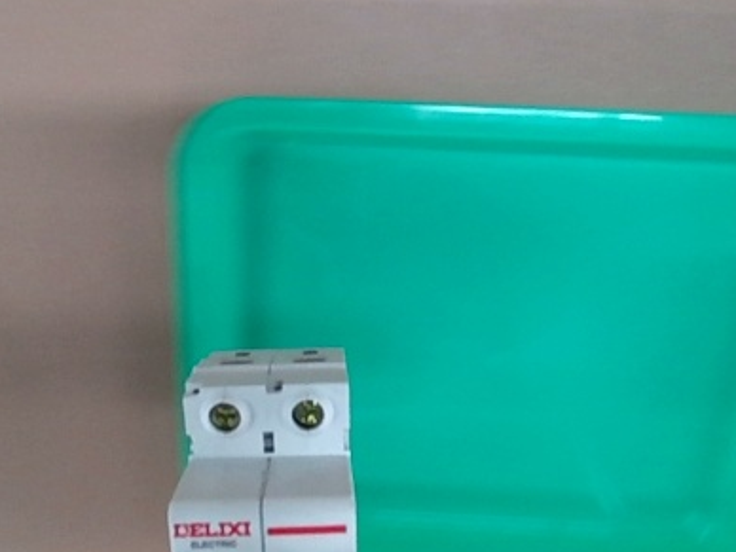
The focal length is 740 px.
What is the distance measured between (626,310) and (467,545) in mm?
158

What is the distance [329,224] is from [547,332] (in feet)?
0.416

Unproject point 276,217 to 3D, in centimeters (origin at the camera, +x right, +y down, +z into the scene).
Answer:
(-4.7, -2.9, 37.2)

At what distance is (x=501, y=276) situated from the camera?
0.380 metres

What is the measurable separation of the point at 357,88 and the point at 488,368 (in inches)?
6.25

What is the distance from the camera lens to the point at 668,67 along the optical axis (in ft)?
1.157

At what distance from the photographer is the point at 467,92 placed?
0.356 m

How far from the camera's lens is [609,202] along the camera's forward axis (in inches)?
14.54

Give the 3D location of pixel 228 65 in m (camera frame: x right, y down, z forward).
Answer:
(-0.066, -0.098, 0.352)

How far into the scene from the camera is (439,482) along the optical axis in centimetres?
41.4

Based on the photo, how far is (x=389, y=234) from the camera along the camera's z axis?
374 millimetres

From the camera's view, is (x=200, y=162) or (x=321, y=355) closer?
(x=321, y=355)

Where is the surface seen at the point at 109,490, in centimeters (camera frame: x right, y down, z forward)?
(-15.4, 12.8, 41.8)

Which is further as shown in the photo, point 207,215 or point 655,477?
point 655,477

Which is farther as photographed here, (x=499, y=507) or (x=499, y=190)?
(x=499, y=507)

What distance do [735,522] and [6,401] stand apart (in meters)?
0.418

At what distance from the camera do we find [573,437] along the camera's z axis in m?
0.405

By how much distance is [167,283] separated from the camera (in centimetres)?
38.2

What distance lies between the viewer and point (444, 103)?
35.7 cm

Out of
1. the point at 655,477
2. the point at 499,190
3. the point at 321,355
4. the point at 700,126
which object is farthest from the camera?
the point at 655,477

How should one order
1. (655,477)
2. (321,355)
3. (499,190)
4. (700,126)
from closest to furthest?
(321,355) → (700,126) → (499,190) → (655,477)

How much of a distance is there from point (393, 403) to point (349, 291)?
68 millimetres

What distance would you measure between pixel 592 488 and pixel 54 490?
31.6cm
